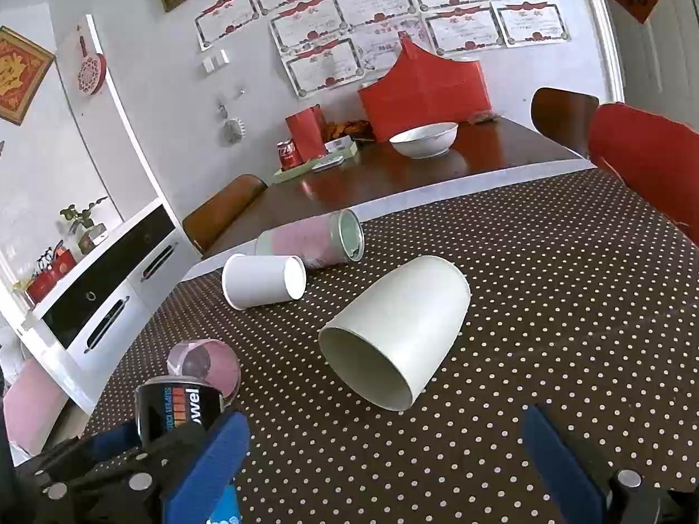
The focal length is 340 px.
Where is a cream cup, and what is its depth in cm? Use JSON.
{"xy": [400, 336], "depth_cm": 20.4}
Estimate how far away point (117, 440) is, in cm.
16.8
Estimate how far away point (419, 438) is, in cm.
21.8
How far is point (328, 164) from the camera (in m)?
0.97
